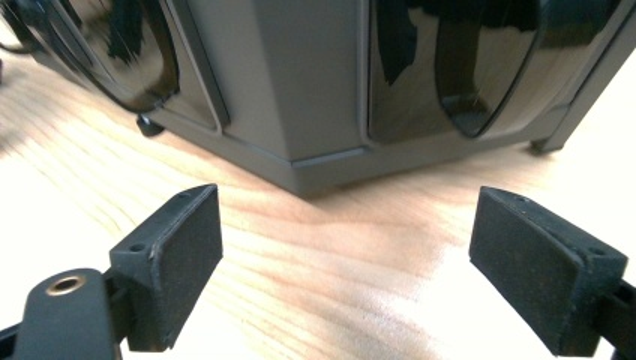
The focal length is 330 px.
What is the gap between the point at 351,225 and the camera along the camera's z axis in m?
0.161

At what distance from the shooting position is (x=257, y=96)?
0.114m

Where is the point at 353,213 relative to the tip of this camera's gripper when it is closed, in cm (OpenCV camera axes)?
(0.9, 1.1, 5.2)

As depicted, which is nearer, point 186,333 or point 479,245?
point 479,245

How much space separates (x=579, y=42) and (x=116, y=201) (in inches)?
8.42

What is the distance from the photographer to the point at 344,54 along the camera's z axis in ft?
0.332

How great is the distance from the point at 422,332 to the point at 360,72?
0.103m

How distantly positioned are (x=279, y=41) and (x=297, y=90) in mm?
18

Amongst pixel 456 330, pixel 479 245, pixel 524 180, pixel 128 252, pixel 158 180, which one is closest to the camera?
pixel 128 252

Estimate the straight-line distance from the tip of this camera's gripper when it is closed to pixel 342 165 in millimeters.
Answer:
31

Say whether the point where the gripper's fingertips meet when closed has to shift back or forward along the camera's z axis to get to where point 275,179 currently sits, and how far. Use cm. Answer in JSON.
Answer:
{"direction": "forward", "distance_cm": 4.1}

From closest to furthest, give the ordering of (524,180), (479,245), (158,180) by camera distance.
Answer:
1. (479,245)
2. (524,180)
3. (158,180)

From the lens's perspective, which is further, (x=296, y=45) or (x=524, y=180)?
(x=524, y=180)

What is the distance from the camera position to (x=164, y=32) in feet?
0.373

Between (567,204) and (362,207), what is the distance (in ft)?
0.320

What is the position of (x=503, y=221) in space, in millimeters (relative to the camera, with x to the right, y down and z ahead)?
(47, 11, 82)

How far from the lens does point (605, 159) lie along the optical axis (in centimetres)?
16.7

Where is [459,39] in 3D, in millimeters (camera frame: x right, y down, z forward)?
(41, -41, 94)

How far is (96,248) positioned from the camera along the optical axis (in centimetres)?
16.9

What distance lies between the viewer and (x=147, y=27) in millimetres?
114

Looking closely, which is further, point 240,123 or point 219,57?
point 240,123

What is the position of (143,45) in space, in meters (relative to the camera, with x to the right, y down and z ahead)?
(-0.065, -0.050, 0.121)

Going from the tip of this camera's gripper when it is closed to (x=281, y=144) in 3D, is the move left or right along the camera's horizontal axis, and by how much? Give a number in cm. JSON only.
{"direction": "left", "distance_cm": 2.3}

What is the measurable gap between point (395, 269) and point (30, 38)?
29.6cm

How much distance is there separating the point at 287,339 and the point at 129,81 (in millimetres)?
124

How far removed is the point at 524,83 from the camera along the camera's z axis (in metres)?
0.085

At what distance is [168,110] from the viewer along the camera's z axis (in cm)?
16.0
